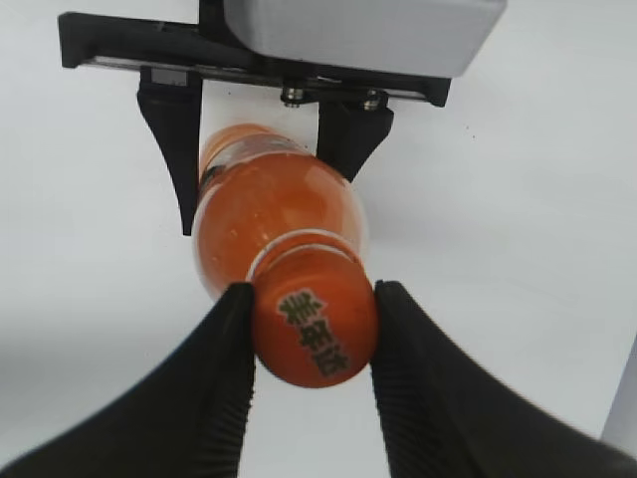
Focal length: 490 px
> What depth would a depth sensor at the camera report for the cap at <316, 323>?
106 millimeters
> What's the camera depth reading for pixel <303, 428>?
396 millimeters
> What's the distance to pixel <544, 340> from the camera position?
441 millimeters
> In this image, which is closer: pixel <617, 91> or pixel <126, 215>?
pixel <126, 215>
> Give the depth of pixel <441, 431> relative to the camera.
66 millimeters
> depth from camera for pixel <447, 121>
372 millimeters
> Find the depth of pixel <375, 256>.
381 millimeters
